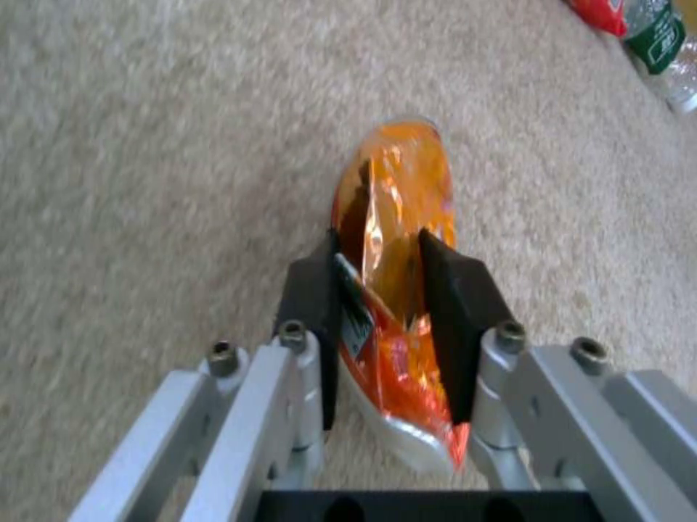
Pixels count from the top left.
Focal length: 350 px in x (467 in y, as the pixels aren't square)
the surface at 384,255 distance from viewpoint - 12.1 cm
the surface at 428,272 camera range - 11.9 cm
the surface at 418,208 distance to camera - 13.1 cm
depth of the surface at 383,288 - 11.8 cm
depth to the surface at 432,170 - 13.7 cm
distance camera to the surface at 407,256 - 12.5 cm
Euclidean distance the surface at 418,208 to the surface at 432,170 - 1.5 cm
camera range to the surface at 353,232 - 12.6 cm
